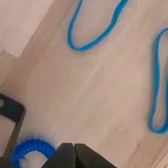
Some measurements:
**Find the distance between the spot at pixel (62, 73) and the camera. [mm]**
Approximately 233mm

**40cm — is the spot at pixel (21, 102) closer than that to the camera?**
Yes

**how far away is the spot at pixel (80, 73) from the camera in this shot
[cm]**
Approximately 23.5cm

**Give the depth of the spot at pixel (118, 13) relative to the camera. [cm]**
Approximately 23.3cm

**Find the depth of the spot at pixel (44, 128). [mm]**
Approximately 234mm

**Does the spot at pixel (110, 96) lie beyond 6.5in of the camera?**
Yes

